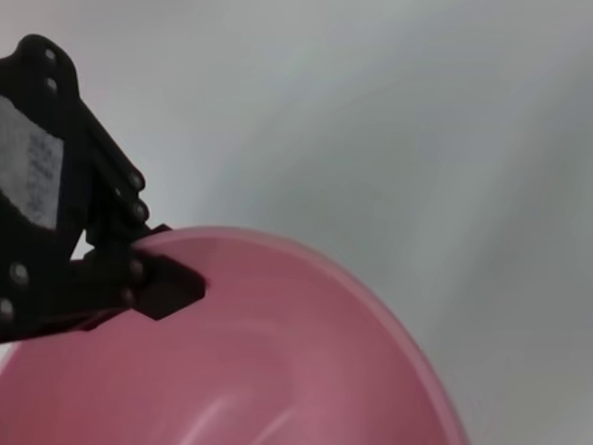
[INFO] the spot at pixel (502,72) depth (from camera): 327 millimetres
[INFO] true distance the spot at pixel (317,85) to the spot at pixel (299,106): 11 millimetres
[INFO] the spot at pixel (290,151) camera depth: 343 millimetres
